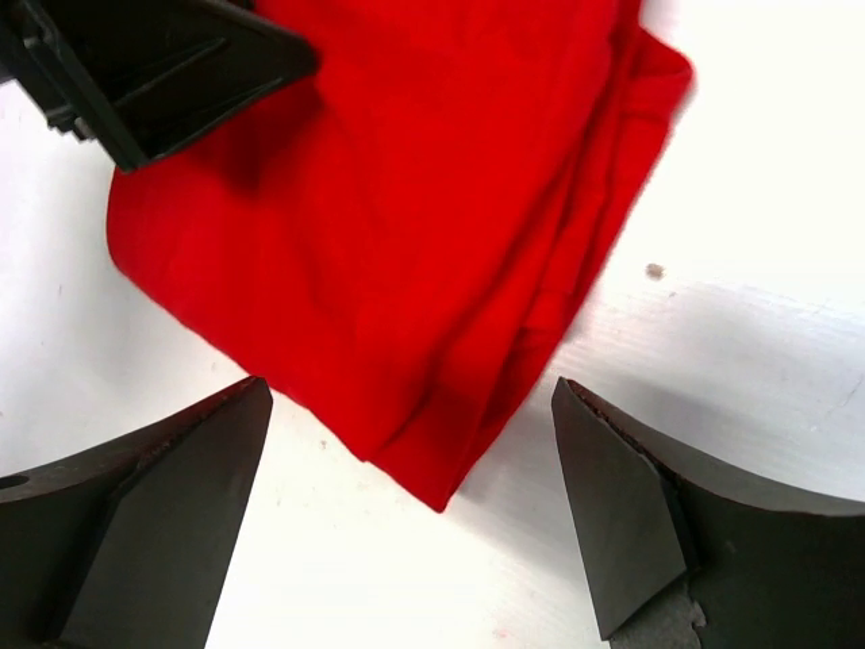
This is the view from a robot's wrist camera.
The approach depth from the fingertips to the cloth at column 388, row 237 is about 84 millimeters.
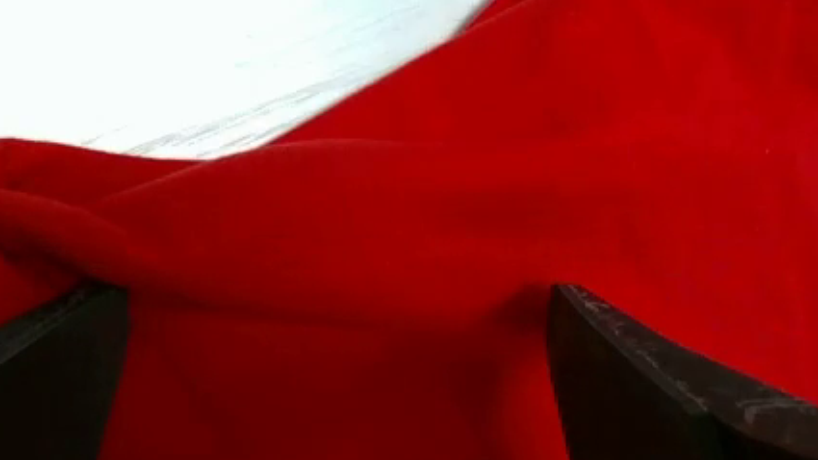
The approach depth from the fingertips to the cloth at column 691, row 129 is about 43 millimeters.
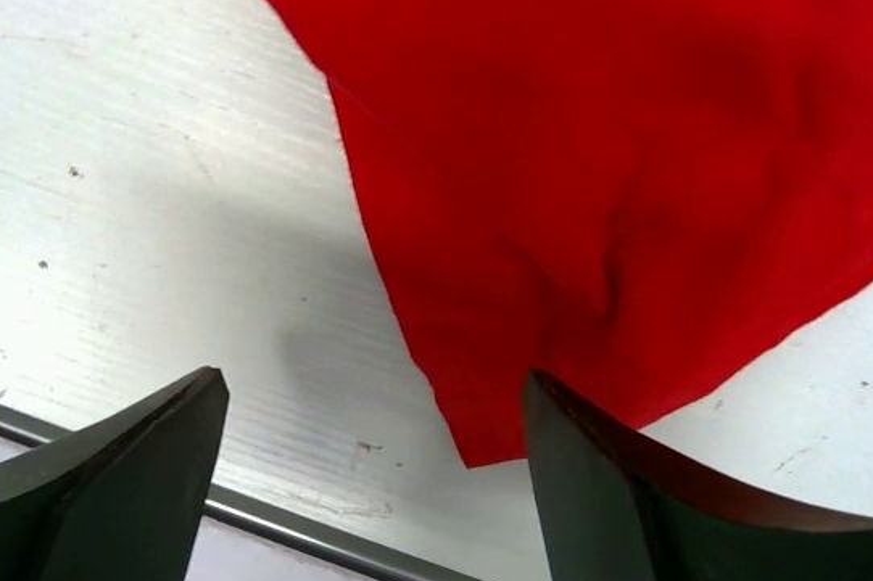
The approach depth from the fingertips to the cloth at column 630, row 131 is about 30 millimeters.
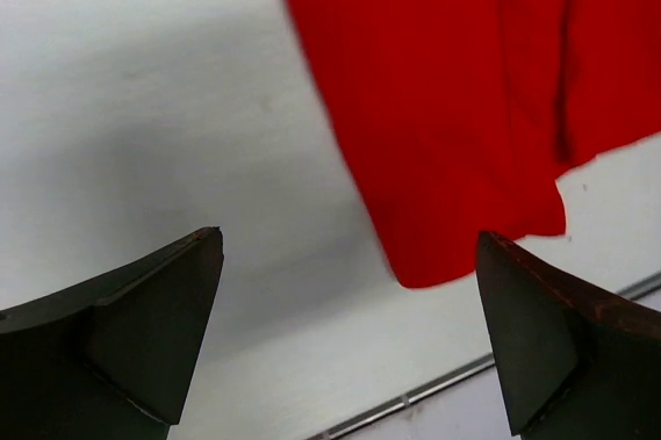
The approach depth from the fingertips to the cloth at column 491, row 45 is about 90 millimeters.
